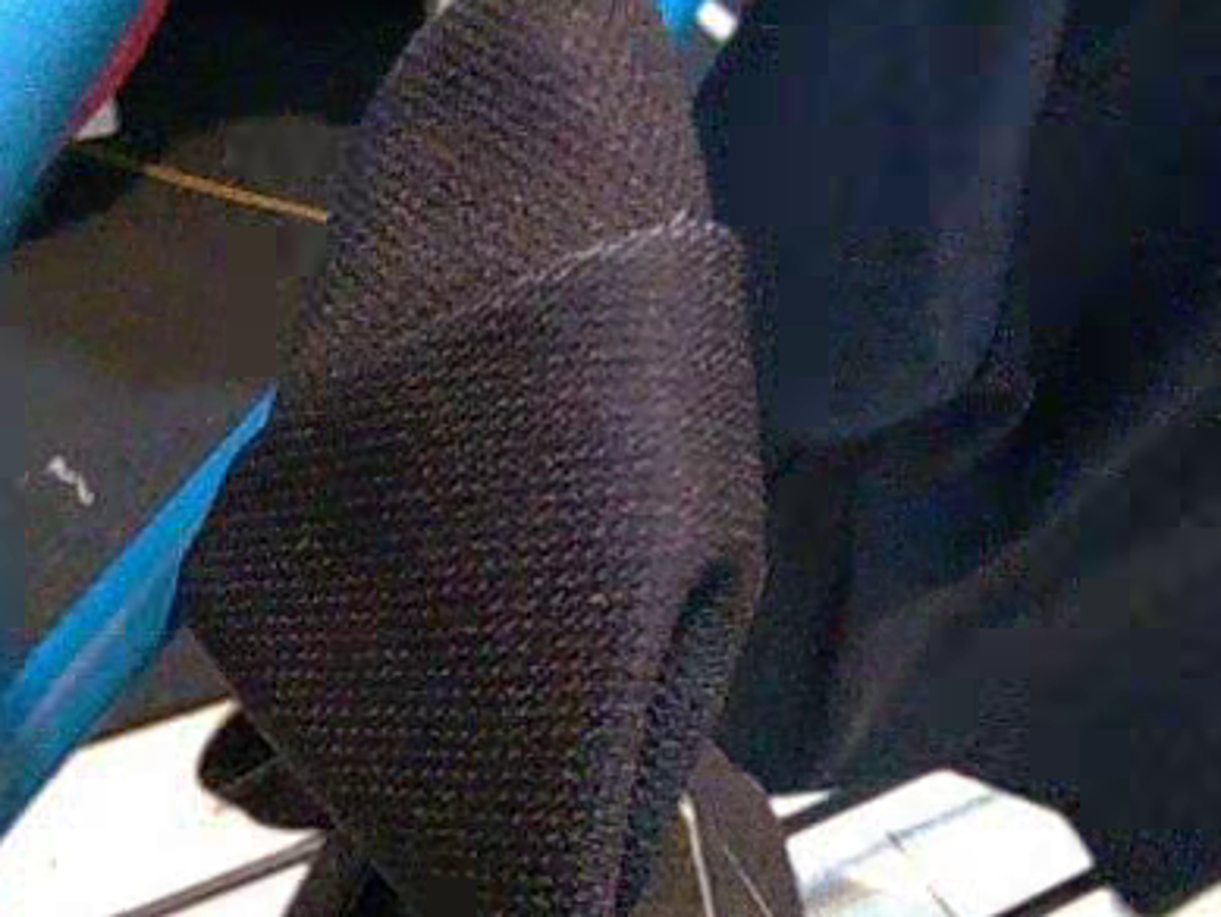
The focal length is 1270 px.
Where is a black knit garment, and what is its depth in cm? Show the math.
Location: (472, 579)
Endpoints: (241, 463), (749, 614)
Size in the image = sqrt((749 - 241)**2 + (614 - 463)**2) = 530 px
True size ~ 2.9 cm
Distance from the camera = focal length * true size / size in the image = 1270 * 2.9 / 530 = 6.9 cm
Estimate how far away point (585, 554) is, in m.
0.062
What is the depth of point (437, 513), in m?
0.065
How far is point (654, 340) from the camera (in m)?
0.065
